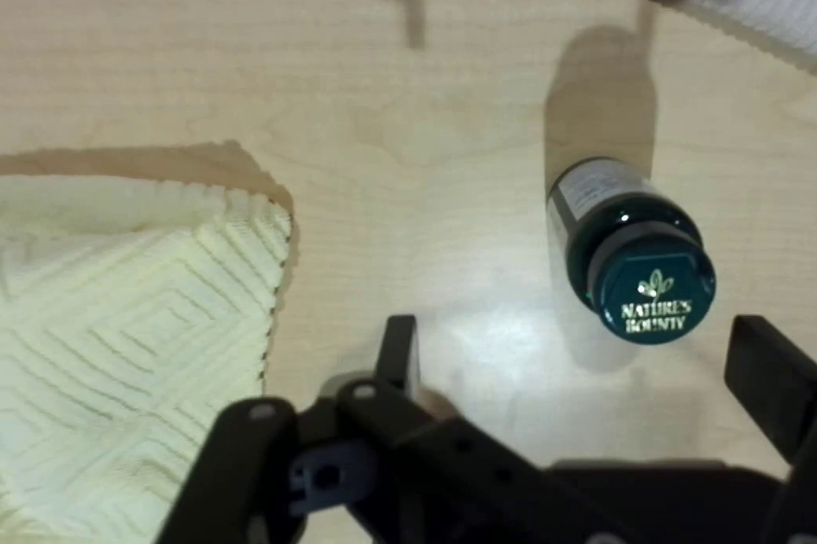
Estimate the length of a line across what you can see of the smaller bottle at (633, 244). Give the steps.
Physical size ≈ 4.6 cm
Edges: (578, 297), (676, 205)
Size in pixels = √((676 - 578)² + (297 - 205)²) = 134 px
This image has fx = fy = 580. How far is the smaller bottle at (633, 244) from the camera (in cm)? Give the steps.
Distance = focal length × physical size / size in pixels = 580 × 4.6 / 134 = 19.9 cm
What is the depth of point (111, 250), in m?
0.242
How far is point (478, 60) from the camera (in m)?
0.262
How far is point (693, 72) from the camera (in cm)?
26.2
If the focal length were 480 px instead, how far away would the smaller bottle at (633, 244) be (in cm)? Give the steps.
Distance = focal length × physical size / size in pixels = 480 × 4.6 / 134 = 16.5 cm
